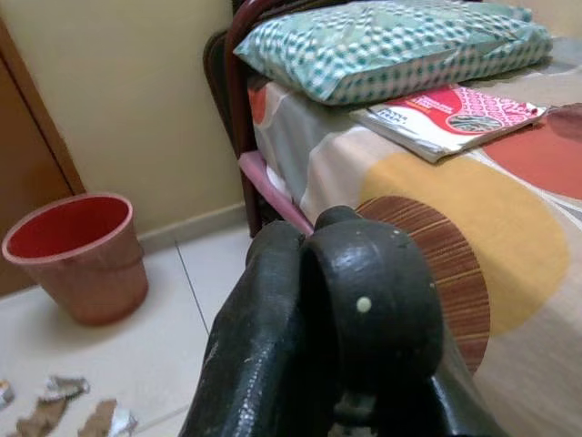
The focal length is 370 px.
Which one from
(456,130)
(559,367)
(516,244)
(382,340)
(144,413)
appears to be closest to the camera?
(382,340)

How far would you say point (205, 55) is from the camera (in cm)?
97.3

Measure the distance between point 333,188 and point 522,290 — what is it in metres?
0.338

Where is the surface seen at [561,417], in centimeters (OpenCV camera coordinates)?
(25.9, 19.5, 36.1)

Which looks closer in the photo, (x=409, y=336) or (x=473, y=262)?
(x=409, y=336)

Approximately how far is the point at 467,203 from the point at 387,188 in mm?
110

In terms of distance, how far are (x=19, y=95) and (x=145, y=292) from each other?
59.4cm

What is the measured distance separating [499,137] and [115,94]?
0.886 m

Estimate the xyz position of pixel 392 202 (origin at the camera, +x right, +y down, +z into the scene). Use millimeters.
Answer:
(144, -15, 533)

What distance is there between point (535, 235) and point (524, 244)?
20 mm

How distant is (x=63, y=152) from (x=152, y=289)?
45.3 cm

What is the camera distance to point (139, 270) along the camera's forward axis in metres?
1.050

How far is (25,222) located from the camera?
0.961 meters

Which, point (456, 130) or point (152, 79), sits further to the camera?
point (152, 79)

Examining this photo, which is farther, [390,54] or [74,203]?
[74,203]

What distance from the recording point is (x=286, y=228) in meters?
0.105

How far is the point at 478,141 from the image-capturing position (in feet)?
1.879

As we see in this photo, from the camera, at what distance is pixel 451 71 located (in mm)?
733

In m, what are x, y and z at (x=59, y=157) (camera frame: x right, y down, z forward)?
(-0.611, -0.145, 0.994)

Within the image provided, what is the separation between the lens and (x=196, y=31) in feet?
3.155

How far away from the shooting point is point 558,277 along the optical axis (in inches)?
14.89

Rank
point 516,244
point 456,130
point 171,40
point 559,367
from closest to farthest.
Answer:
point 559,367
point 516,244
point 456,130
point 171,40

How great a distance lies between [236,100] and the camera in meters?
0.981
